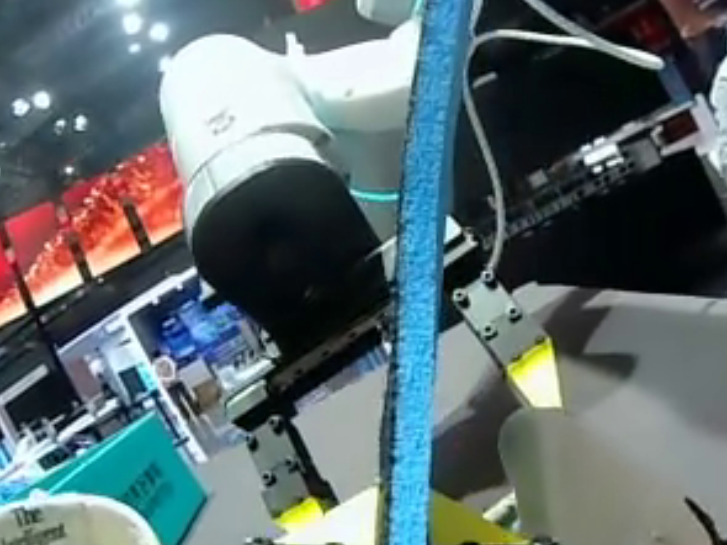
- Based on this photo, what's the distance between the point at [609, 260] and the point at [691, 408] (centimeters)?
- about 231.0 cm
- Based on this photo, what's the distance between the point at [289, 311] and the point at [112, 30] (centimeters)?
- about 569.5 cm
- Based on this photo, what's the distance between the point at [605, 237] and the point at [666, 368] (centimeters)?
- about 223.6 cm
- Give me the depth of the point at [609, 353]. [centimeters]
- about 43.2 cm
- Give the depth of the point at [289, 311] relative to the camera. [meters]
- about 0.234 m
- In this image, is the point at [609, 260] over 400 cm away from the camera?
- no
